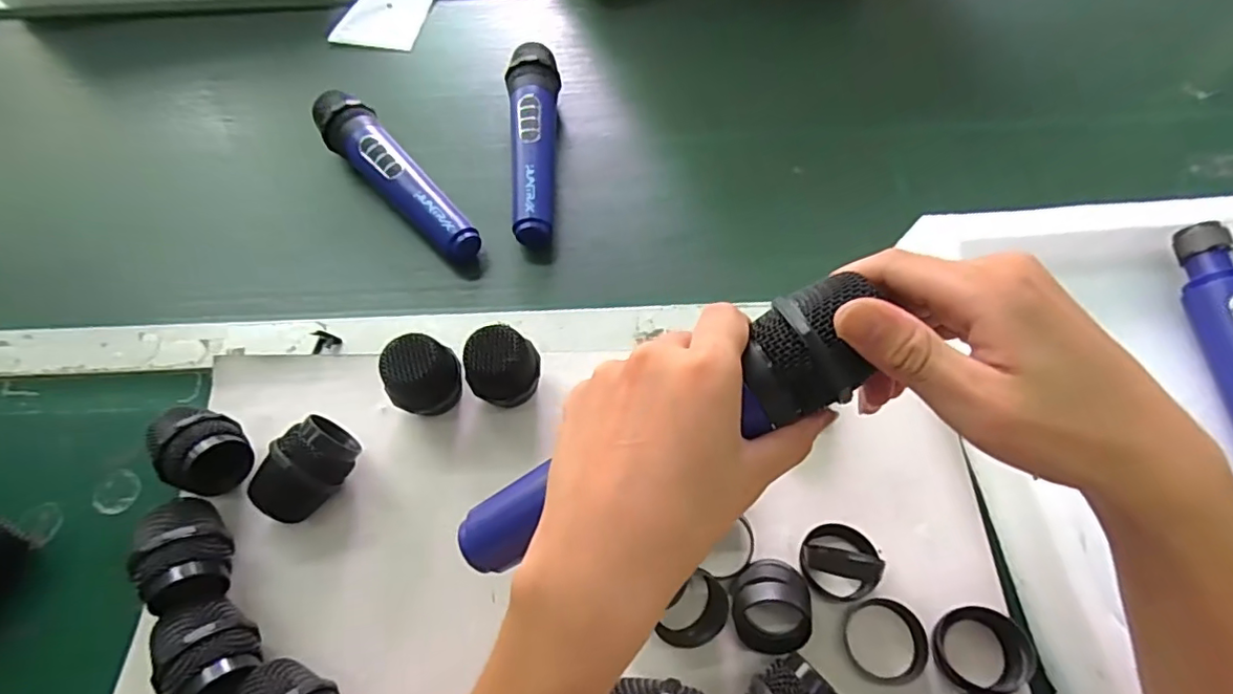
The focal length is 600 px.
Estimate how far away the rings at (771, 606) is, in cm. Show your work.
Opposite edges: (771, 559), (771, 655)
Real span across the line of sight ≈ 5.4 cm
Span in pixels = 655 - 559 = 96 px
Distance from the camera = focal length × real span / span in pixels = 600 × 5.4 / 96 = 33.8 cm
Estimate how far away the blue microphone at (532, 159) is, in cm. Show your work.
Opposite edges: (530, 42), (540, 252)
Real span across the line of sight ≈ 18.1 cm
Span in pixels = √((540 - 530)² + (252 - 42)²) = 210 px
Distance from the camera = focal length × real span / span in pixels = 600 × 18.1 / 210 = 51.7 cm
